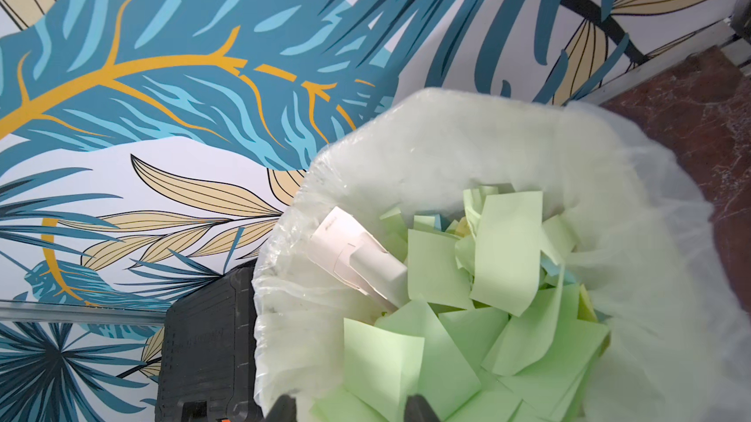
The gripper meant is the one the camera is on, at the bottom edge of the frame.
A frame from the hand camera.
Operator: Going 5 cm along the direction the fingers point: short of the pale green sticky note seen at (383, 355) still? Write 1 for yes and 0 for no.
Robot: 1
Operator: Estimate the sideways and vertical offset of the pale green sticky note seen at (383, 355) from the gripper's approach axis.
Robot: 2.2 cm right, 6.5 cm down
